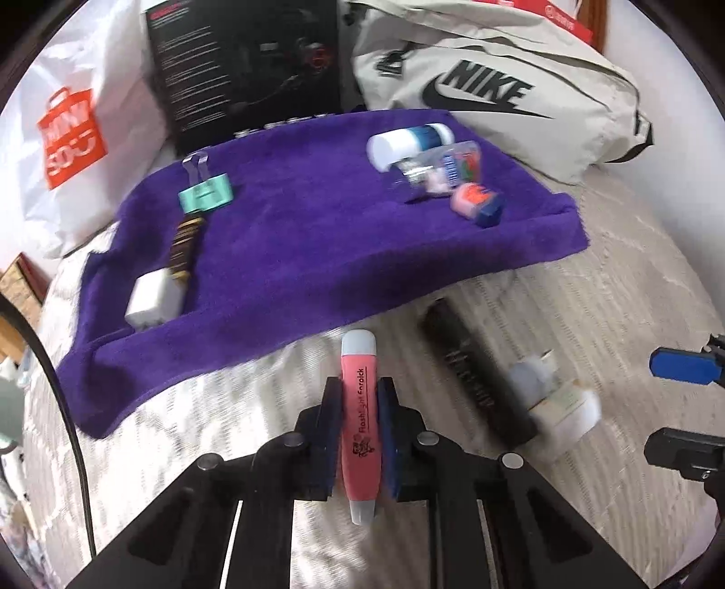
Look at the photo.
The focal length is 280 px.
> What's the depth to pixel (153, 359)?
4.4in
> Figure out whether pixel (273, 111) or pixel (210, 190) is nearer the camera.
Pixel (210, 190)
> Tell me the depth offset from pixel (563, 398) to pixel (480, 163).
3.7in
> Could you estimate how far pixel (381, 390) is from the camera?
4.3in
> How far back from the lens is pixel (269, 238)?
7.0in
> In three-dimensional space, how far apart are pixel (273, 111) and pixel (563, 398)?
14.6in
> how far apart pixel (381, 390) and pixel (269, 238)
5.0in
